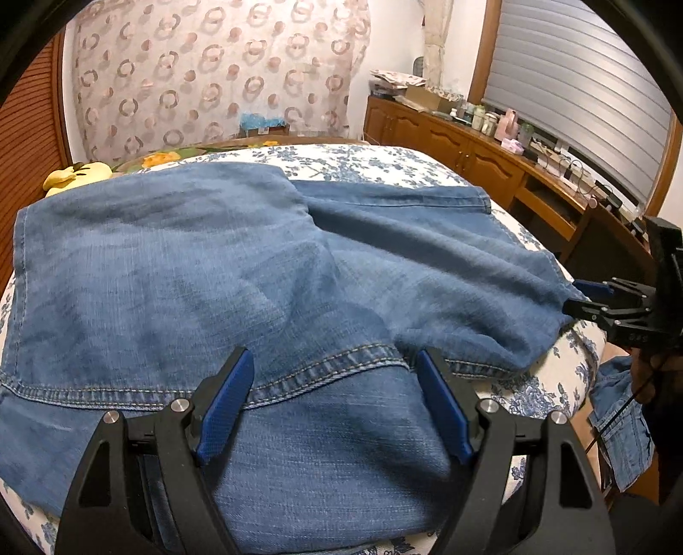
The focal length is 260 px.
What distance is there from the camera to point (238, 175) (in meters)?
0.185

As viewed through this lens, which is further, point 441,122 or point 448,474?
point 441,122

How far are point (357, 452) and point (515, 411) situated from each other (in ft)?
0.377

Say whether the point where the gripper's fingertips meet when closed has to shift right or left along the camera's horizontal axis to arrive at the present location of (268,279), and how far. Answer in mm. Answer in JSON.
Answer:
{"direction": "left", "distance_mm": 34}

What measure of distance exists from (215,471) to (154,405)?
4.0cm

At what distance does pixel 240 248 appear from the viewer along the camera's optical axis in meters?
0.150

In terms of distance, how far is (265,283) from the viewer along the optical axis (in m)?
0.132

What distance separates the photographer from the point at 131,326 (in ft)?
0.339

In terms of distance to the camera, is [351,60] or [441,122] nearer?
[441,122]

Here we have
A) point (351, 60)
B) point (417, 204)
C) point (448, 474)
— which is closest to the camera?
point (448, 474)

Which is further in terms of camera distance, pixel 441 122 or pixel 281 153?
pixel 441 122

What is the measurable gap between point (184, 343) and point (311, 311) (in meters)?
0.061

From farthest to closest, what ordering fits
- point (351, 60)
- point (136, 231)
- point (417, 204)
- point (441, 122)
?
point (351, 60) → point (441, 122) → point (417, 204) → point (136, 231)

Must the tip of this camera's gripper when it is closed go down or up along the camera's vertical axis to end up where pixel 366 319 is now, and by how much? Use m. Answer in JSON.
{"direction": "up", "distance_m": 0.021}

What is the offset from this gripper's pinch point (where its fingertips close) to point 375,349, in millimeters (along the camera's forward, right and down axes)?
(-29, 16, -10)

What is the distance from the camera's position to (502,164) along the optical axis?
1.035 m

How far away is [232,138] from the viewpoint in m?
1.667

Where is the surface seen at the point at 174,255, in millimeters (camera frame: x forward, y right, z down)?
(137, -95, -19)

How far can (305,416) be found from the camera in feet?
0.296

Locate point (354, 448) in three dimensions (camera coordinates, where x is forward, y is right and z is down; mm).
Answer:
(81, 7, 58)

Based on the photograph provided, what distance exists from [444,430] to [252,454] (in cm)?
6.7

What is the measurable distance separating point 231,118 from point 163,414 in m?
2.084

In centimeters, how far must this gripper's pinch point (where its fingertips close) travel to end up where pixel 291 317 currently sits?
3.2

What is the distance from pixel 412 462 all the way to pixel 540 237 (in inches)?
55.70

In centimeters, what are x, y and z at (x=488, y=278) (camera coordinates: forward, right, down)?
(18.2, 12.1, -0.7)

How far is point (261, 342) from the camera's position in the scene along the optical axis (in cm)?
10.9

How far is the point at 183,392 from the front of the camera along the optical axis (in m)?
0.090
